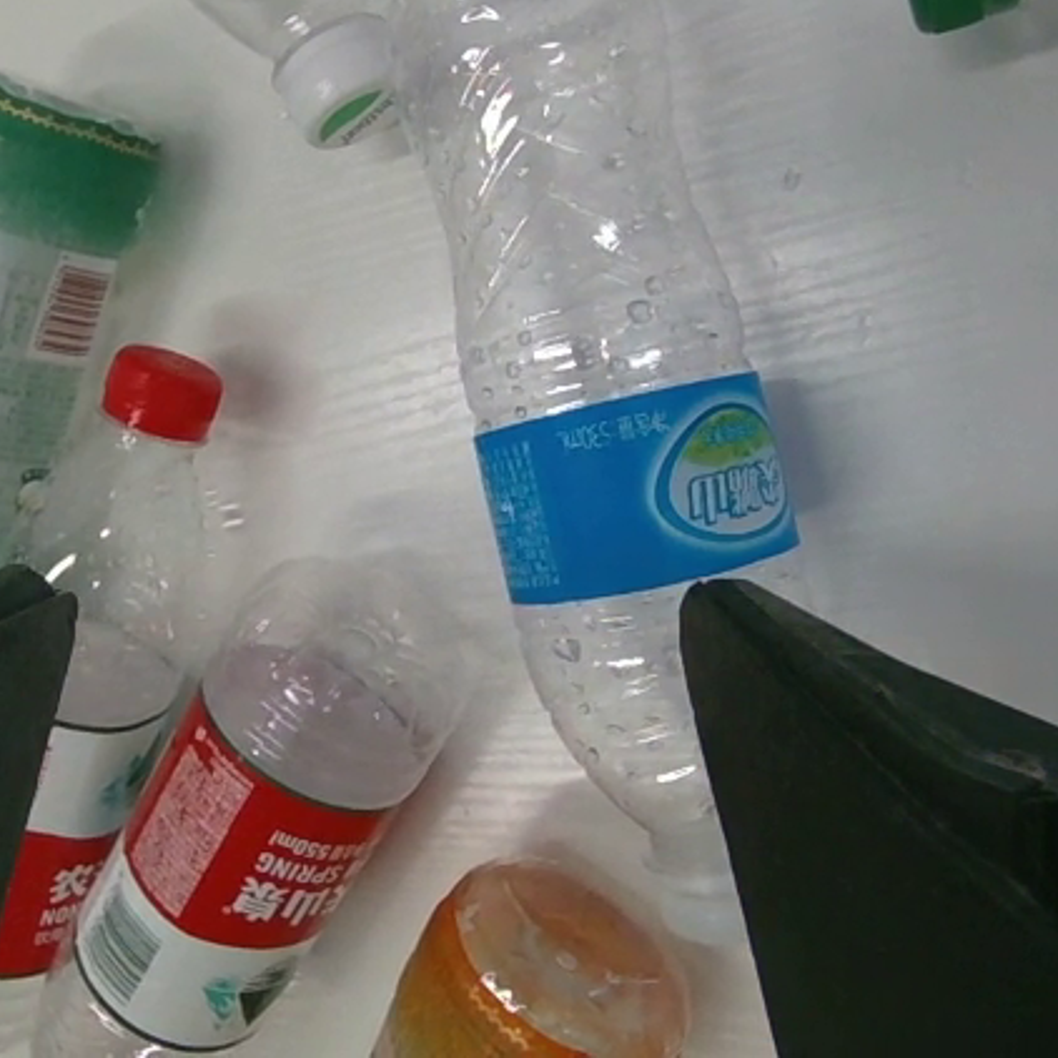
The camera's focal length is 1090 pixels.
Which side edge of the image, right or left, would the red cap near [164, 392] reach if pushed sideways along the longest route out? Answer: Right.
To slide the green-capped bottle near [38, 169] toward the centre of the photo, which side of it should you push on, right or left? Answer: Left.
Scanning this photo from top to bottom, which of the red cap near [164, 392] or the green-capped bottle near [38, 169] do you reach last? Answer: The red cap.
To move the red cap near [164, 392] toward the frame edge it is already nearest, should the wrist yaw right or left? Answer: Right.
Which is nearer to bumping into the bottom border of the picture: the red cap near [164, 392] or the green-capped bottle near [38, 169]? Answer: The red cap.
